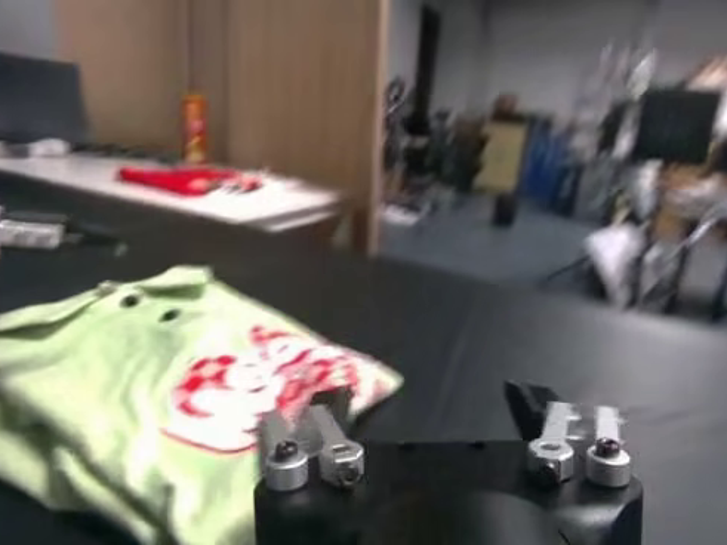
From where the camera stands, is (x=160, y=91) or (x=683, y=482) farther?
(x=160, y=91)

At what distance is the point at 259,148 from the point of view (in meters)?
1.52

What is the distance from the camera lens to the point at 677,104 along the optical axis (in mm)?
1912

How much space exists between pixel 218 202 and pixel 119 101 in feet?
3.09

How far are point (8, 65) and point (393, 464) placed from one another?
1.68m

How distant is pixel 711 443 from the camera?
0.28 m

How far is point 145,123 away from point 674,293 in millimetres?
2219

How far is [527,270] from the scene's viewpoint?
2851 mm

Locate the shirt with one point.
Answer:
(153, 372)

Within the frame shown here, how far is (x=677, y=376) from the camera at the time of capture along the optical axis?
0.35 m

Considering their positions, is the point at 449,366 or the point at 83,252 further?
the point at 83,252

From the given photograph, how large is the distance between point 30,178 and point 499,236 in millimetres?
2957

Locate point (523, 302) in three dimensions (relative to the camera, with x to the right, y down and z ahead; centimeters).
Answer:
(15.9, 3.0, 46.9)

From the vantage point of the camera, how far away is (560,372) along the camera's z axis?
355 millimetres

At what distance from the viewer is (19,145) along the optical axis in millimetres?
1277

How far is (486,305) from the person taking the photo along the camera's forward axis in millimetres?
463

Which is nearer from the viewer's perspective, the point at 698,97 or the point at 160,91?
the point at 160,91

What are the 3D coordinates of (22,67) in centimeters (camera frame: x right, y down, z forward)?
(-91.9, -55.5, 141.0)
